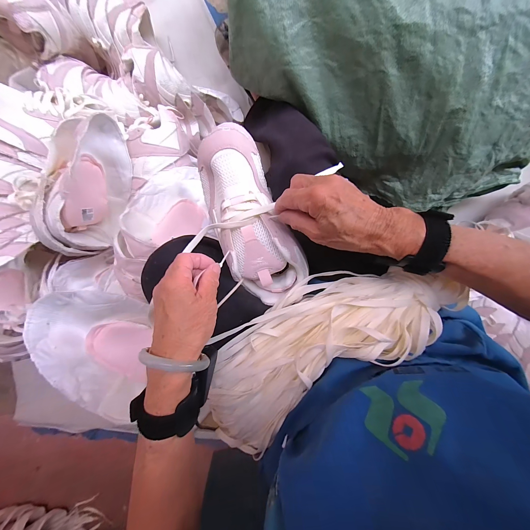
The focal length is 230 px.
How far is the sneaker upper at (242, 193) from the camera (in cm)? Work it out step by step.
Endpoints: (211, 132), (282, 297)
Physical size ≈ 24.5 cm
Apparent size = √((282 − 211)² + (297 − 132)²) = 180 px
Distance from the camera = focal length × physical size / apparent size = 230 × 24.5 / 180 = 31.3 cm
